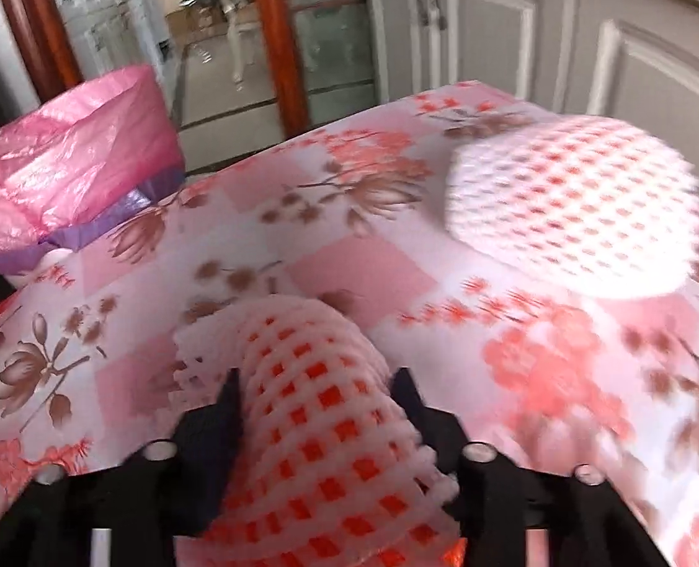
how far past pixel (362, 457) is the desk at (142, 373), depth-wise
7.6 cm
